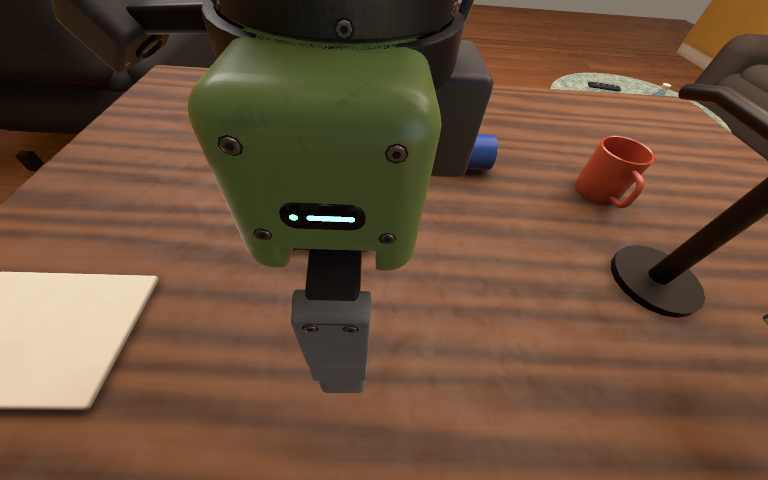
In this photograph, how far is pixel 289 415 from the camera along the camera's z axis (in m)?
0.328

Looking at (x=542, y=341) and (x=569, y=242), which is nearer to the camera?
(x=542, y=341)

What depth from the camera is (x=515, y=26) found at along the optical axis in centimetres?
385.1

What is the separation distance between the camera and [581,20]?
4.198 m

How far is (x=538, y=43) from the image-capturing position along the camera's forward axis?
11.495ft

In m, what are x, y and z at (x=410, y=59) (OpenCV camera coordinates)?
(0.005, -0.037, 0.064)

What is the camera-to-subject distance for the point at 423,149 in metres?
0.058

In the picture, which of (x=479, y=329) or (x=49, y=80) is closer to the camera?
(x=479, y=329)

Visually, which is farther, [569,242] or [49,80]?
[49,80]

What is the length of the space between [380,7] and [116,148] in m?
0.748

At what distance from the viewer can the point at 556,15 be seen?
14.040ft

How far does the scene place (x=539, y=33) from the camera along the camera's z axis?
3734 millimetres

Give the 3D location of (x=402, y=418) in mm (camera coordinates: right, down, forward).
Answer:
(20, 191, 333)

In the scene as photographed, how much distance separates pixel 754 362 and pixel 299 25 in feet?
2.055

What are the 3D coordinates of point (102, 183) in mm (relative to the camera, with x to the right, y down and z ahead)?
(-481, -97, 532)

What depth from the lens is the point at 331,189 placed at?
6.4 cm

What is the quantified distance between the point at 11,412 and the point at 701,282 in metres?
0.883

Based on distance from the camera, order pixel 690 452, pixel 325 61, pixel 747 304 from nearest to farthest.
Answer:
pixel 325 61
pixel 690 452
pixel 747 304

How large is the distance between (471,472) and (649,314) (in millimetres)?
335

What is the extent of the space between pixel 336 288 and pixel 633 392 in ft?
1.446

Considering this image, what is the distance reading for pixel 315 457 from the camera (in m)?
0.307

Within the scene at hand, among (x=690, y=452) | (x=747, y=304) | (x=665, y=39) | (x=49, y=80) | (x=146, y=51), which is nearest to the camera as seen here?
(x=146, y=51)

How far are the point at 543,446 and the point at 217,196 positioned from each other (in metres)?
0.572
